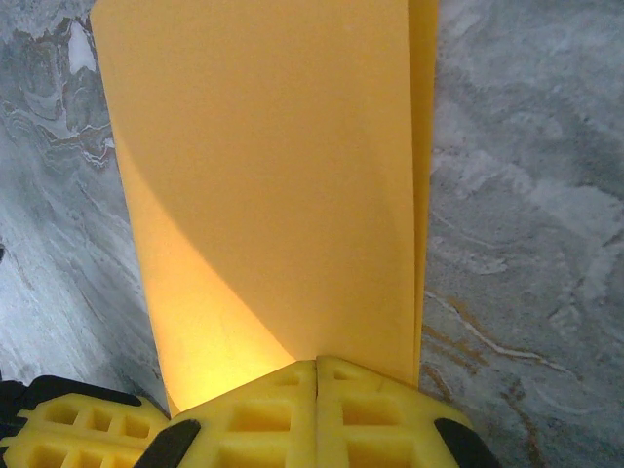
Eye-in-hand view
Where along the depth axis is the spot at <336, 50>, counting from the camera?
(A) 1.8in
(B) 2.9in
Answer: (B) 2.9in
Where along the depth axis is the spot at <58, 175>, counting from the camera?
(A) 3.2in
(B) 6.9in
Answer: (B) 6.9in
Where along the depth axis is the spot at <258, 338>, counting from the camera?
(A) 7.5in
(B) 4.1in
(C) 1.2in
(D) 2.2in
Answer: (B) 4.1in
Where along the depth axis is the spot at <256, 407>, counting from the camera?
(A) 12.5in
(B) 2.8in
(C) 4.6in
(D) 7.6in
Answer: (B) 2.8in
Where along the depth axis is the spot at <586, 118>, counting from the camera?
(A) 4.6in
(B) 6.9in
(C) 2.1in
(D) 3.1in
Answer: (C) 2.1in
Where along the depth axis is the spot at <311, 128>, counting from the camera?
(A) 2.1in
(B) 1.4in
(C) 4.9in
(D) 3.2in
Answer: (D) 3.2in
